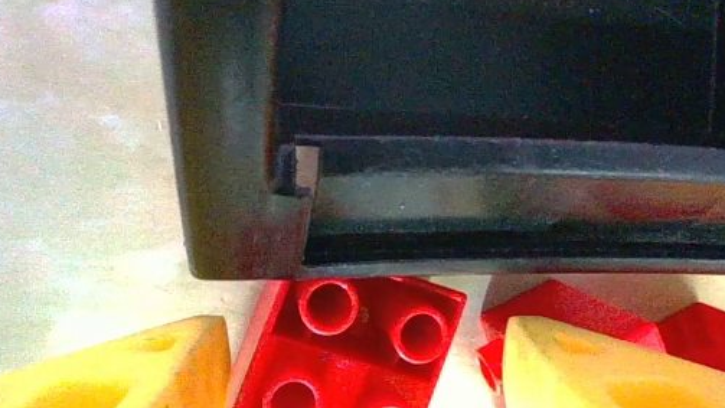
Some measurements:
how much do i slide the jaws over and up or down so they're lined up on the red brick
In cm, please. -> 0.4 to the left; 0.9 down
